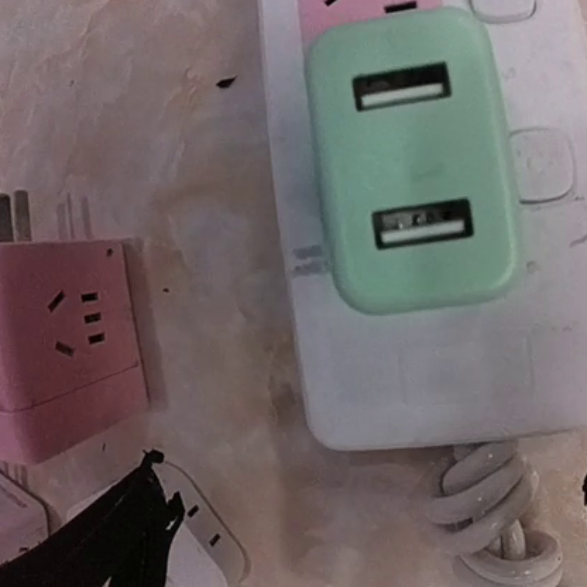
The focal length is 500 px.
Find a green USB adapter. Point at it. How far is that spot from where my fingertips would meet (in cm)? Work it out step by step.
Where the fingertips would meet: at (376, 496), depth ≈ 9.4 cm
Green USB adapter: at (419, 198), depth ≈ 6.2 cm
Forward = object depth − fingertip depth = 6.2 − 9.4 = -3.2 cm
Right of the fingertips ≈ 0.5 cm
Down from the fingertips ≈ -5.7 cm
Total distance = √(forward² + right² + down²) = √((-3.2)² + 0.5² + (-5.7)²) = 6.6 cm
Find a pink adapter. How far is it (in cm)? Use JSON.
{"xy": [31, 367], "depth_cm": 10.6}
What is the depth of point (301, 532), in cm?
14.9
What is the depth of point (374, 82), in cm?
6.2
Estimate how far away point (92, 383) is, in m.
0.13
